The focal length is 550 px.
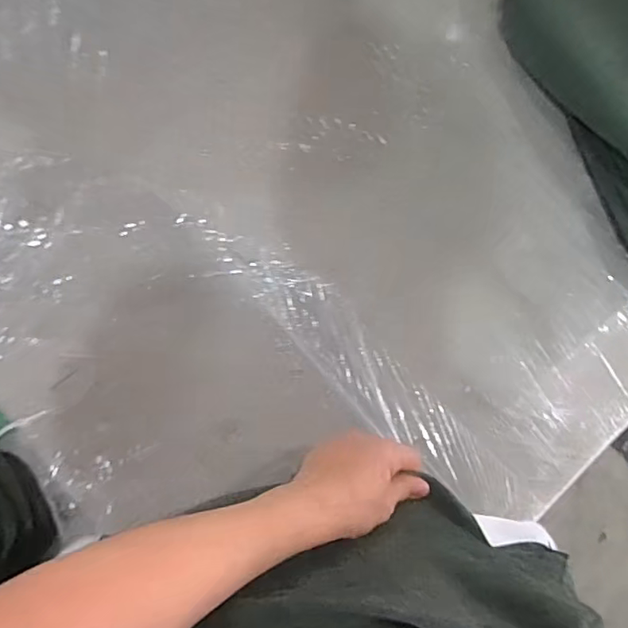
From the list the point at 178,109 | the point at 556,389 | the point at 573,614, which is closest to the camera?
the point at 573,614

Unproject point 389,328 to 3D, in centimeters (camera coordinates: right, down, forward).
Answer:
(8.0, 1.6, 56.2)

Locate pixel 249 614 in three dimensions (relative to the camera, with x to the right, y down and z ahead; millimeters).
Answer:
(-41, 199, 362)

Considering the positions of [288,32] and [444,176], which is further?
[288,32]

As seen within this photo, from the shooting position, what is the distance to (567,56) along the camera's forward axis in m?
0.550

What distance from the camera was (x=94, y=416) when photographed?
0.571 metres

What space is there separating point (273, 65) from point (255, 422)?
1.299ft

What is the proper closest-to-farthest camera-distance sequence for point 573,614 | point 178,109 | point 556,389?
point 573,614, point 556,389, point 178,109

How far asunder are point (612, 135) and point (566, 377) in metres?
0.261

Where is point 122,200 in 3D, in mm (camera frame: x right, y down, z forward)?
(-190, -114, 599)

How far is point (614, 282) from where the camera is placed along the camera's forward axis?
0.562 metres

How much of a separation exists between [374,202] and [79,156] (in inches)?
12.14

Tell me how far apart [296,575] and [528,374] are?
30.5 centimetres

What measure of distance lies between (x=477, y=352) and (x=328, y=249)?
189mm

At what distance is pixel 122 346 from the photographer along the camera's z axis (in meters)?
0.583

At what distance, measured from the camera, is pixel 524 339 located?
1.821 ft

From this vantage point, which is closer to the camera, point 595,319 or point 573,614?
point 573,614

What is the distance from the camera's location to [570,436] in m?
0.535

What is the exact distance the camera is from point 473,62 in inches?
23.59

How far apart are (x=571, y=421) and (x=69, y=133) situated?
1.986 feet

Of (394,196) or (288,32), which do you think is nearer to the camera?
(394,196)

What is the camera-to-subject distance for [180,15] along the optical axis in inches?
26.08

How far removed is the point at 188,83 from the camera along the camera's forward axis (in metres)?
0.641
